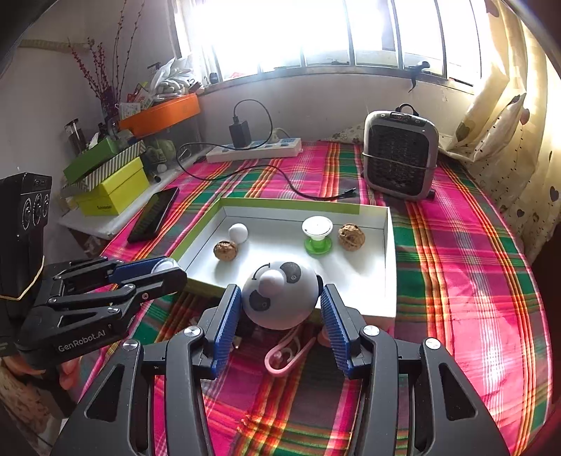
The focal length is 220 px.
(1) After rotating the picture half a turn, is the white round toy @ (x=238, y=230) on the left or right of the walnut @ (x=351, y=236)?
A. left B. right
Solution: B.
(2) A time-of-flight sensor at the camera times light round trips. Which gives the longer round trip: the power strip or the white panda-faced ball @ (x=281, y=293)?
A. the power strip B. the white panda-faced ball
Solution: A.
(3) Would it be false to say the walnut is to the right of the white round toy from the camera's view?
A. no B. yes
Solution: A.
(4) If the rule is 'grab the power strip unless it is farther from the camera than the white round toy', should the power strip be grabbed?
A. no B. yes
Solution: A.
